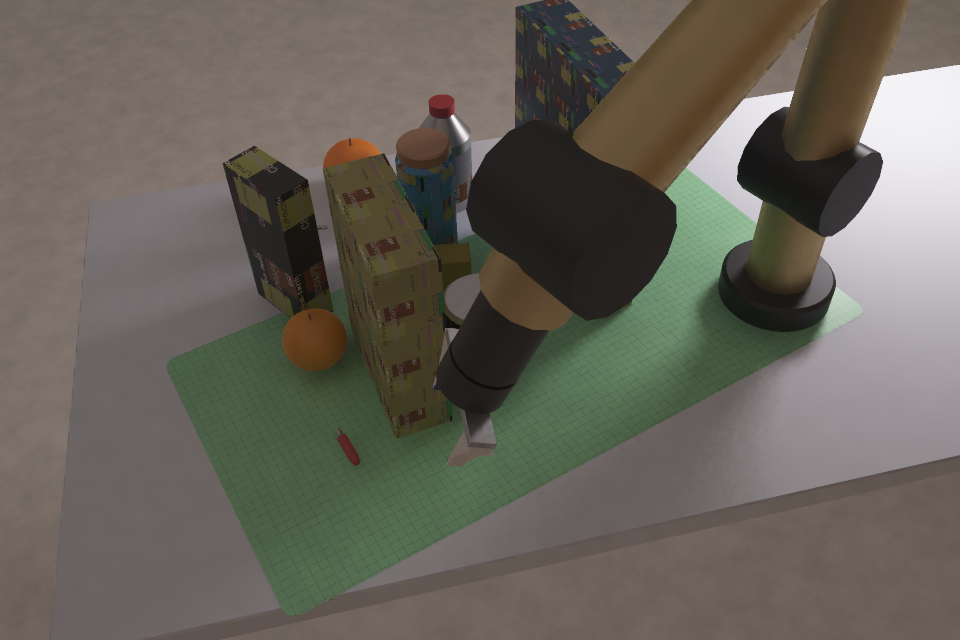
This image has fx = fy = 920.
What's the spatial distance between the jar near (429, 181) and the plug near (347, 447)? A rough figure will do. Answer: 30 cm.
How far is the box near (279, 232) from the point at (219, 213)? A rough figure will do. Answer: 27 cm.
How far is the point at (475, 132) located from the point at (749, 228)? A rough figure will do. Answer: 148 cm.
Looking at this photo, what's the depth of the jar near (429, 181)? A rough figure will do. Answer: 99 cm.
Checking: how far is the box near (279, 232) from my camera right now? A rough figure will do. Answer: 92 cm.
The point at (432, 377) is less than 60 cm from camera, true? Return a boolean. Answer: False
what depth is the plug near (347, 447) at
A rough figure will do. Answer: 89 cm.
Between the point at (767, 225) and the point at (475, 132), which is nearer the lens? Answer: The point at (767, 225).
